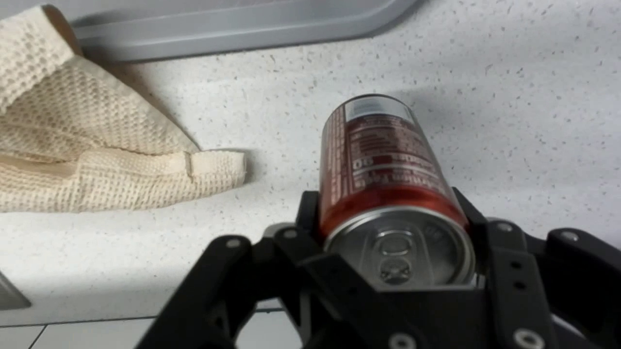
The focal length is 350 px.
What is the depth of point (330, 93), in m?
0.246
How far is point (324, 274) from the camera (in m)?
0.090
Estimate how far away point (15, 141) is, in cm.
22.4
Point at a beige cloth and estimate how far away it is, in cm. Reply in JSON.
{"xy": [98, 155], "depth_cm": 25.8}
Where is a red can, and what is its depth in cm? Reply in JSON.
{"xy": [393, 222], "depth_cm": 12.6}
